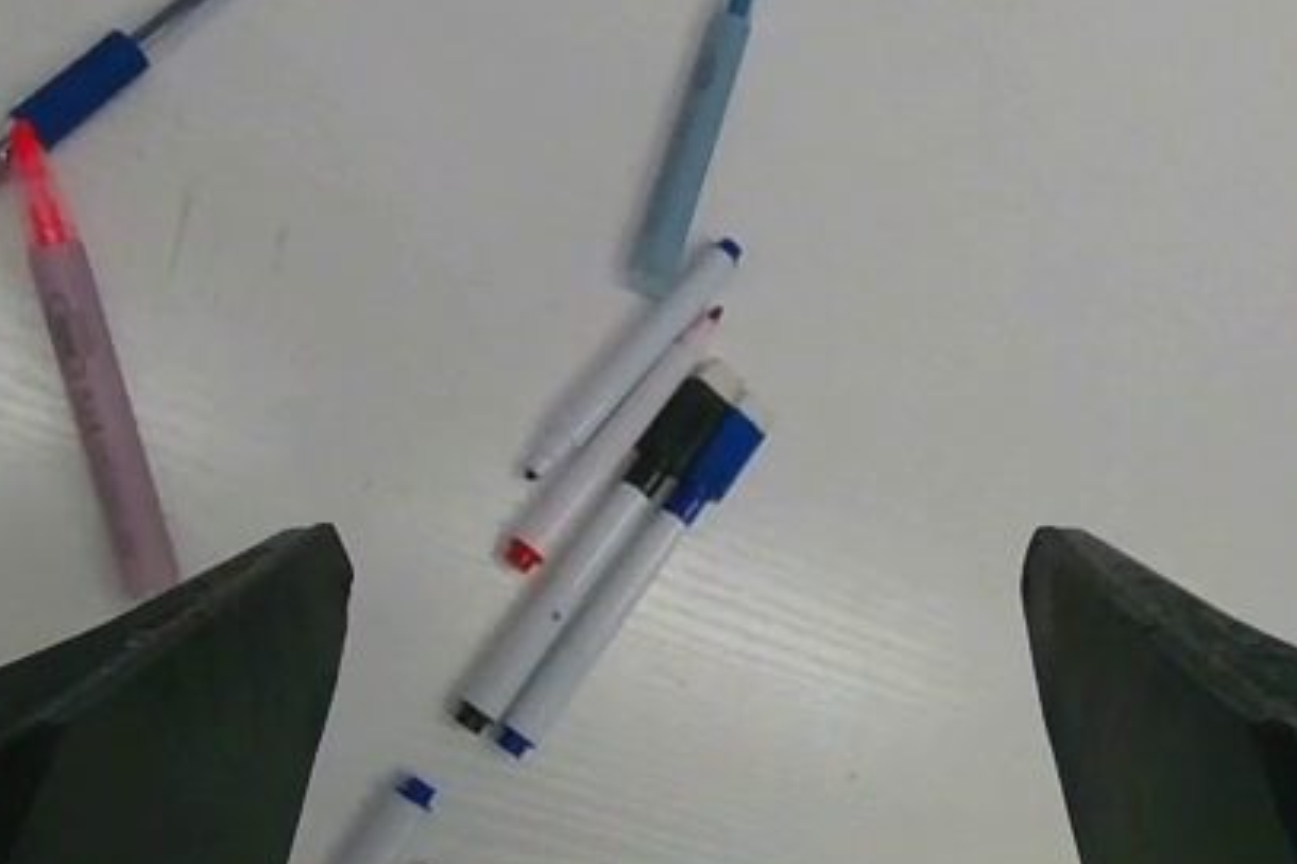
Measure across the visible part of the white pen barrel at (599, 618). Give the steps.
Actual size ≈ 6.9 cm
Edge pixels: (507, 749), (671, 517)
Apparent size = √((671 - 507)² + (749 - 517)²) = 284 px
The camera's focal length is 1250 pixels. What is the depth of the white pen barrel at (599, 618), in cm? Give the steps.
Distance = focal length · actual size / apparent size = 1250 · 6.9 / 284 = 30.4 cm
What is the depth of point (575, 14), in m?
0.320
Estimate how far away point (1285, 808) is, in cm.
8.0
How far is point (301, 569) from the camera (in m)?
0.133
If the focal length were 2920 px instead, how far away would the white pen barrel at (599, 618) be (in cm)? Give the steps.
Distance = focal length · actual size / apparent size = 2920 · 6.9 / 284 = 70.9 cm
